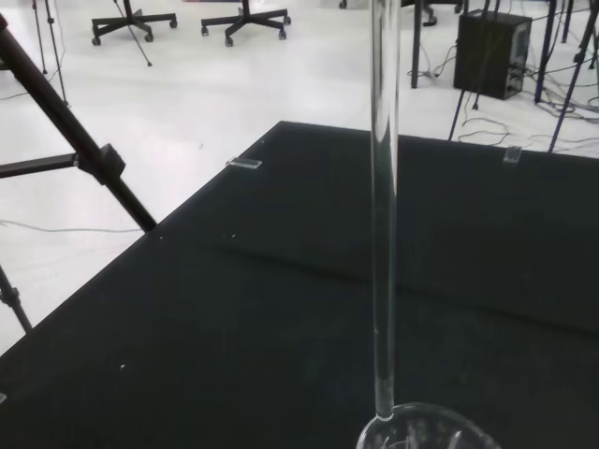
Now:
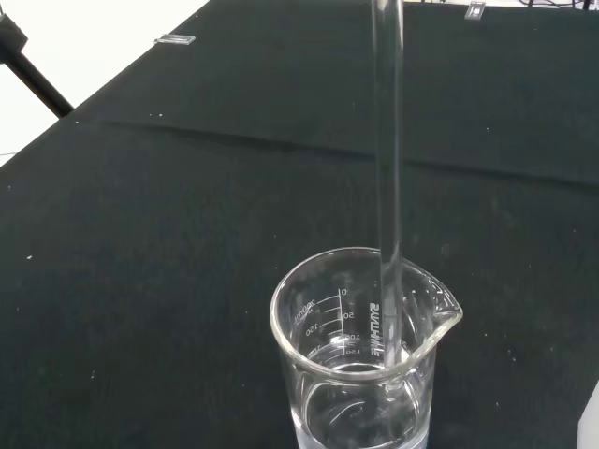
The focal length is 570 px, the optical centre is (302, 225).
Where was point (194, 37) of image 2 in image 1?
[261, 162]
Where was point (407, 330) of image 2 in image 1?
out of view
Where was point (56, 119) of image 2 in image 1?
[142, 232]
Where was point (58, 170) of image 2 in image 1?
[145, 284]
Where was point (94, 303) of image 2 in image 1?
[178, 415]
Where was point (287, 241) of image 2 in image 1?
[346, 369]
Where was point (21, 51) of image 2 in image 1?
[120, 176]
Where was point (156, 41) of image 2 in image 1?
[228, 164]
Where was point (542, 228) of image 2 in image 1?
[573, 377]
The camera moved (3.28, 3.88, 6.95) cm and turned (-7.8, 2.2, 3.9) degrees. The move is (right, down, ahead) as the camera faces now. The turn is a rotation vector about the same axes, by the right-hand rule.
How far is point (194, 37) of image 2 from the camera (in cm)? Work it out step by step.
In image 1: (261, 162)
Lens distortion: small
Corrected for the turn = (261, 162) rotated by (7.8, -2.2, -3.9) degrees = (231, 85)
Shift in y = 85 - 37 = 48 px
Pixels from centre = 85 - 225 = -140 px
Depth = (focal length * move down - pixels from centre * move ahead) / shift = (570 * 3.88 - (-140) * 6.95) / 48 = (2211.6 - (-973)) / 48 = 3184.6 / 48 = 66.3 cm
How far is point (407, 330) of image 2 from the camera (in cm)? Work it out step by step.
In image 1: out of view, so can't triangulate
Depth ≈ 25.8 cm
